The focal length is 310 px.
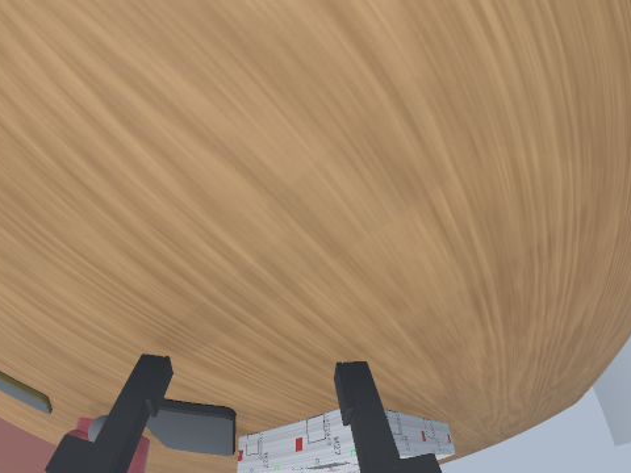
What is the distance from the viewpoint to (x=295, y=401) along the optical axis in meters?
0.168

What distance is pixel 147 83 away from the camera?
0.054 meters

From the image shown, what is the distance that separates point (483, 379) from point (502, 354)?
0.038 metres

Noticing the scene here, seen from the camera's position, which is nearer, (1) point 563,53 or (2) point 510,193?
(1) point 563,53

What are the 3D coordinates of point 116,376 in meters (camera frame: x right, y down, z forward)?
(-0.114, 0.084, 0.142)

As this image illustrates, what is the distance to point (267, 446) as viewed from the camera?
198mm

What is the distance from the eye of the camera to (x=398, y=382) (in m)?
0.165

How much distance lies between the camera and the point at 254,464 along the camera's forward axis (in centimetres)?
19.3

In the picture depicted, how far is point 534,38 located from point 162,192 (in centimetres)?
10.5

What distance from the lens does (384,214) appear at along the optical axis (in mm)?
84

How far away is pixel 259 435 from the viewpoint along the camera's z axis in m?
0.210

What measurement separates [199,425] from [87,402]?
108 mm

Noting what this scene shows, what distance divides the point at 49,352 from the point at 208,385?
10.3 cm

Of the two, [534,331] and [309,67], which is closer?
[309,67]

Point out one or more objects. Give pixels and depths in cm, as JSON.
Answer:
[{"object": "phone", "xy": [195, 427], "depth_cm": 18.1}, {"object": "box", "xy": [334, 444], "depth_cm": 16.6}]

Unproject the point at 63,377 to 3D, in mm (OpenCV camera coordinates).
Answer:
(-173, 101, 149)

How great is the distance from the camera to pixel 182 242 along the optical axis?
8.3cm
